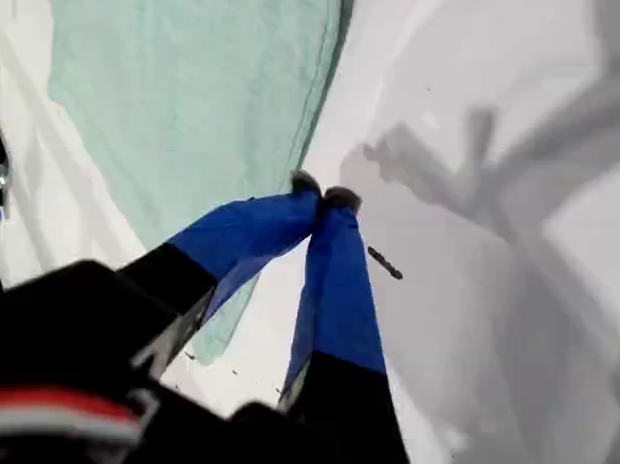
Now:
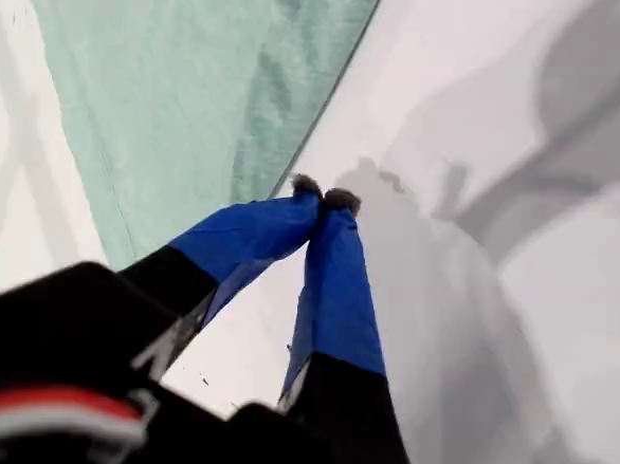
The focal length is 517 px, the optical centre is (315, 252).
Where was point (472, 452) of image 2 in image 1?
[543, 394]
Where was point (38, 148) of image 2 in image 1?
[101, 228]
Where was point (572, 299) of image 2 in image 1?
[595, 179]
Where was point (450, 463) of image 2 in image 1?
[523, 414]
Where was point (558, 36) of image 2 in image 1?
out of view
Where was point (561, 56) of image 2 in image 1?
out of view
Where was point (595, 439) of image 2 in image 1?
out of view
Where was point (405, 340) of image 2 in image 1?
[439, 291]
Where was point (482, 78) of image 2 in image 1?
out of view
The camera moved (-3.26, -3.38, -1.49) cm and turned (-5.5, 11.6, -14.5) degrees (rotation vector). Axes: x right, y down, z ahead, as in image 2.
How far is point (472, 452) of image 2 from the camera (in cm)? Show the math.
Match in image 1: (543, 394)
Lens distortion: small
Corrected for the turn = (543, 394) rotated by (5.5, -11.6, 14.5) degrees = (391, 371)
Disparity in x = 391 - 472 = -81 px
Pixels from centre = 391 - 315 = 76 px
Depth = (focal length × move right - pixels from centre × move ahead) / disparity = (517 × (-3.26) - 76 × (-1.49)) / (-81) = (-1685.42 - (-113.24)) / (-81) = -1572.18 / (-81) = 19.4 cm
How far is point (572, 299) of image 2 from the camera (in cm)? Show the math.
Match in image 1: (595, 179)
Lens distortion: small
Corrected for the turn = (595, 179) rotated by (5.5, -11.6, 14.5) degrees = (489, 191)
Disparity in y = 191 - 299 = -108 px
Pixels from centre = 191 - 252 = -61 px
Depth = (focal length × move down - pixels from centre × move ahead) / disparity = (517 × (-3.38) - (-61) × (-1.49)) / (-108) = (-1747.46 - 90.89) / (-108) = -1838.35 / (-108) = 17.0 cm
